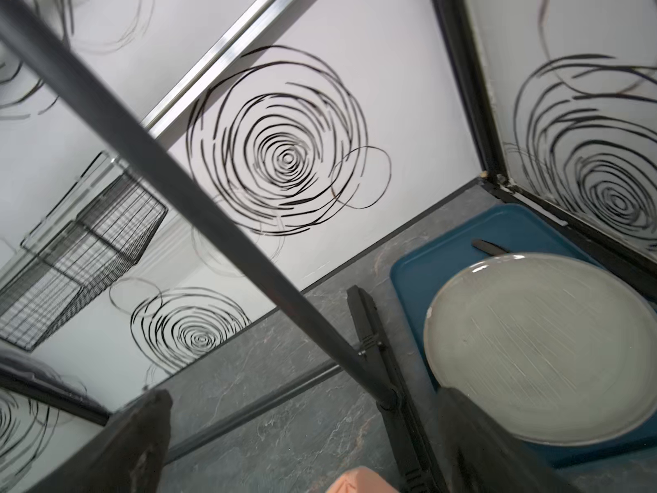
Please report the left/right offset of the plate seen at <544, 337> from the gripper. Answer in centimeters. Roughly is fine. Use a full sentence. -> The horizontal offset in the image from the tool tip to the plate seen at <544, 337> is 26 centimeters right.
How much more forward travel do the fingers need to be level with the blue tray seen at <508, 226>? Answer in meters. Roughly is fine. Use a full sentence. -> Along the tool axis, the blue tray seen at <508, 226> sits beyond the tool tip by 0.32 meters.
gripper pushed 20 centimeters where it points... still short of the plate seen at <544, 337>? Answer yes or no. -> no
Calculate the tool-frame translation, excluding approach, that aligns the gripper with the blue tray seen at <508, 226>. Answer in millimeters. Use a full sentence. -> The in-plane displacement from the gripper axis to the blue tray seen at <508, 226> amounts to 303 millimeters right and 73 millimeters down.
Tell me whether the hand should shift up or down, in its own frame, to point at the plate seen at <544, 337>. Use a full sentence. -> To aim directly at the plate seen at <544, 337>, the end effector must shift, in its own frame, down.
